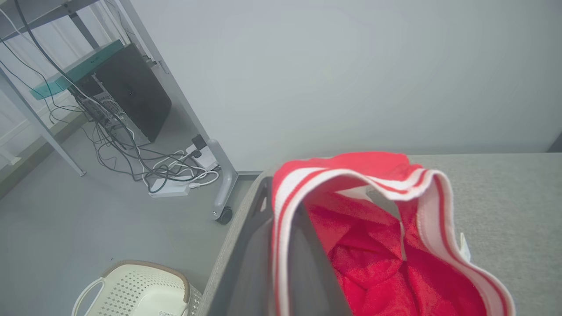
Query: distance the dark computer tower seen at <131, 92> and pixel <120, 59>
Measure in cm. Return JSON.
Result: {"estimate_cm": 17.8}
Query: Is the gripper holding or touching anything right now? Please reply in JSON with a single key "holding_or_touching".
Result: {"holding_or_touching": "red cloth with white stripes"}
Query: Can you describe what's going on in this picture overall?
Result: A red fabric item with white striped edging is draped at the gripper, above a grey surface beside a plain pale wall. To the left, a cream basket with holes sits on a grey floor. Further back there is a dark computer tower with a tangle of cables and a power strip near some metal legs.
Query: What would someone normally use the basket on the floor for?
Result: It is normally used for holding and carrying things such as laundry.
